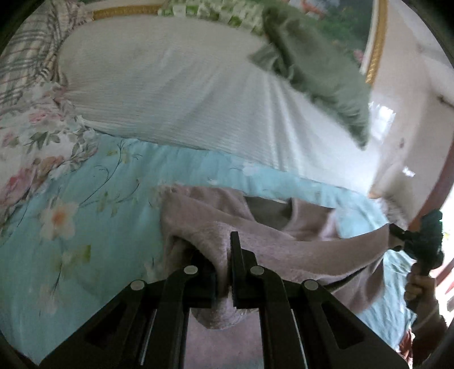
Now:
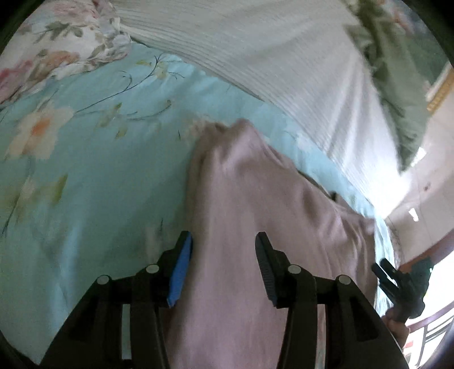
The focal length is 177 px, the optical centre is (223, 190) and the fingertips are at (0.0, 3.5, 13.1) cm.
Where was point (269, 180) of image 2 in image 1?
[221, 214]
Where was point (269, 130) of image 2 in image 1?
[216, 174]
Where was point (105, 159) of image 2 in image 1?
[110, 230]
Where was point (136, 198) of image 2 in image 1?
[134, 249]
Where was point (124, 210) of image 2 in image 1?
[129, 257]
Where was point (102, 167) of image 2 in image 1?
[110, 235]
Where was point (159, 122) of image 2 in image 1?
[135, 198]
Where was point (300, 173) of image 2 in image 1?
[248, 199]
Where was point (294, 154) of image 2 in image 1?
[242, 183]
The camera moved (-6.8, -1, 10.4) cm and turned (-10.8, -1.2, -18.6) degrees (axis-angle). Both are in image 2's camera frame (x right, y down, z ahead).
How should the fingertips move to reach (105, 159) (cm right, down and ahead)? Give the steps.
In image 1: (110, 230)
Lens distortion: too large to triangulate
Estimated depth ≈ 14.8 cm
Right of the camera ≈ -11.9 cm
Down from the camera ≈ -3.2 cm
From the fingertips = (right, down, depth) - fingertips = (-11.9, -3.2, 14.8) - (0.0, 3.5, 13.1) = (-11.9, -6.7, 1.7) cm
Would closing now pinch that exact spot? no
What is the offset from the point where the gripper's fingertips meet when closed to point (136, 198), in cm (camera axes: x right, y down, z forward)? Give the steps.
In image 1: (134, 249)
Lens distortion: too large to triangulate
Estimated depth ≈ 15.0 cm
Right of the camera ≈ -8.1 cm
Down from the camera ≈ 0.7 cm
From the fingertips = (right, down, depth) - fingertips = (-8.1, 0.7, 15.0) - (0.0, 3.5, 13.1) = (-8.1, -2.8, 1.9) cm
Would closing now pinch that exact spot? no
